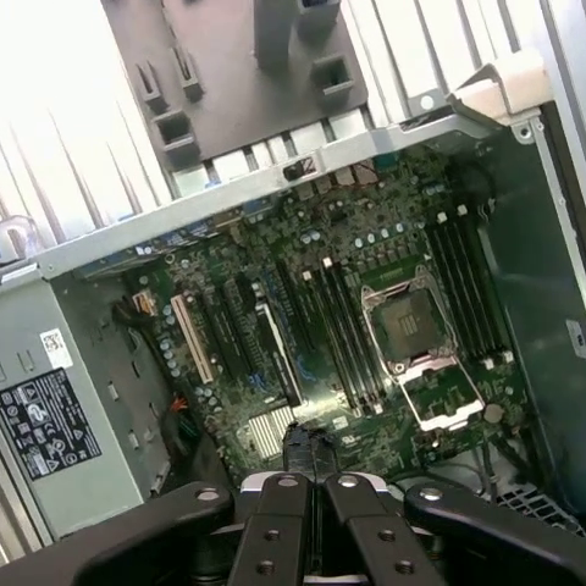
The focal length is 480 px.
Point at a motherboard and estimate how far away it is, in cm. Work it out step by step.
Location: (332, 305)
Edges: (174, 393), (490, 279)
Size in pixels = sqrt((490 - 174)^2 + (393 - 279)^2) = 336 px
Actual size: about 31.7 cm
Depth = focal length * actual size / size in pixels = 480 * 31.7 / 336 = 45.3 cm
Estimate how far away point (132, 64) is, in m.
0.44
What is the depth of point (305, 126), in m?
0.46
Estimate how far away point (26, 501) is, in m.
0.32
